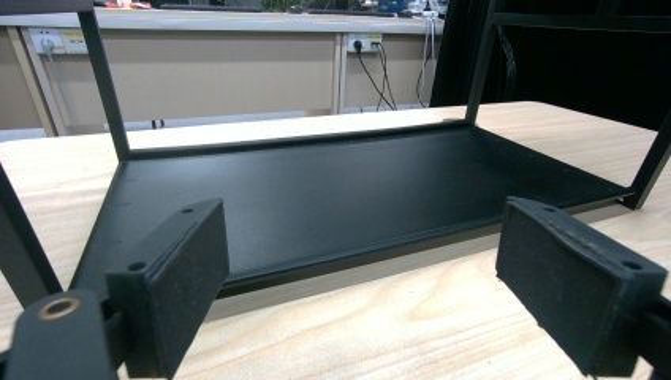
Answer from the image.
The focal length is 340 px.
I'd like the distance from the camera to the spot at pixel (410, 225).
0.231 metres
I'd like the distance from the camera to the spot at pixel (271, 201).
0.247 metres
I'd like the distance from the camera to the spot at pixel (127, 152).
0.290 metres
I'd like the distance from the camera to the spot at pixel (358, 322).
0.173 metres
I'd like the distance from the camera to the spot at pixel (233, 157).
0.302 metres
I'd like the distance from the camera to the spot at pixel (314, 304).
0.181 metres
